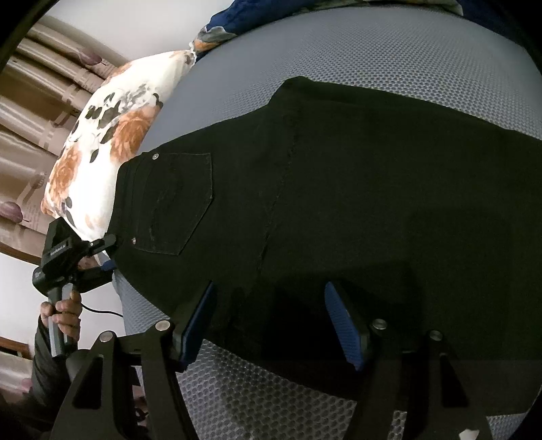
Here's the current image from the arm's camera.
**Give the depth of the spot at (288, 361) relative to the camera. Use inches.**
4.4 in

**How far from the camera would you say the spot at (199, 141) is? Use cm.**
21.3 cm

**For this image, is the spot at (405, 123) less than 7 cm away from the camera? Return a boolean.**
false

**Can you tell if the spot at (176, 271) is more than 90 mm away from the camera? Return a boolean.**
true

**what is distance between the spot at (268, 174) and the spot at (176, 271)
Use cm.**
11.9 cm

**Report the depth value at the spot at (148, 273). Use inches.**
7.6 in

